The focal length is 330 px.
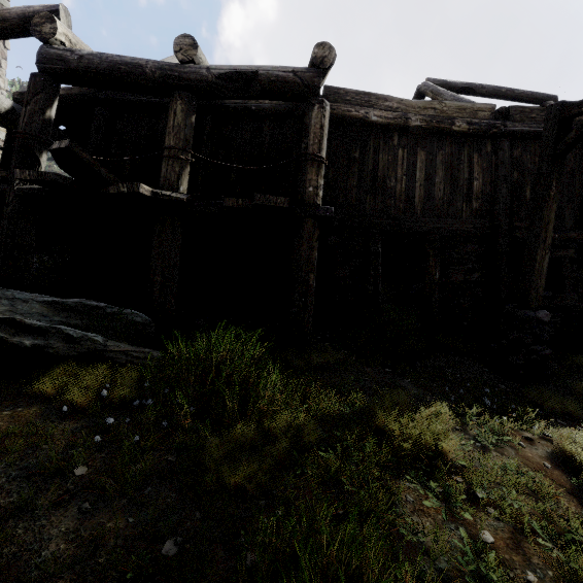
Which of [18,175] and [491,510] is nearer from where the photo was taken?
[491,510]

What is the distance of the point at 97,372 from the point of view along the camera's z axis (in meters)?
3.74

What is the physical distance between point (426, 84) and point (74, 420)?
1410 cm

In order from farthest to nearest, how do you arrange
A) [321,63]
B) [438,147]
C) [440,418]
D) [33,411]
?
[438,147] > [321,63] > [440,418] > [33,411]

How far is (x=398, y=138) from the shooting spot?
7.73m

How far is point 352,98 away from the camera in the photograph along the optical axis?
7.59 metres

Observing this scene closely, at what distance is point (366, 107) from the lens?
7624 mm

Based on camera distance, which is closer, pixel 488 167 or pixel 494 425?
pixel 494 425

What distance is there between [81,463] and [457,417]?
408 cm

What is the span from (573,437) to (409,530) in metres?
2.76

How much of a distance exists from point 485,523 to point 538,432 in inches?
74.9

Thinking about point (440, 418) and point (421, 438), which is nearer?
point (421, 438)

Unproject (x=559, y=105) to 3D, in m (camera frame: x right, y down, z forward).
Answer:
(4.47, -3.09, 5.13)

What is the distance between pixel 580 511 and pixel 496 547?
1.18 metres

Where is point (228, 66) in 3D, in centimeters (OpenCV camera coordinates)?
(-102, -373, 534)

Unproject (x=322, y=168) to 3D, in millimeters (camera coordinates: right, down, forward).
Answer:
(564, -2130, 5560)

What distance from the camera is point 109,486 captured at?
2.50 m

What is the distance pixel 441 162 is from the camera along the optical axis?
306 inches

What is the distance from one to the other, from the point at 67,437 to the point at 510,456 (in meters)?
4.27

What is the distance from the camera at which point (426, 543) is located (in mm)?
2422

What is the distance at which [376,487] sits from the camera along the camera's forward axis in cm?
274

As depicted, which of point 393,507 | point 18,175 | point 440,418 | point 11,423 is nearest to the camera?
point 393,507

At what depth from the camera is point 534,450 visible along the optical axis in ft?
12.3
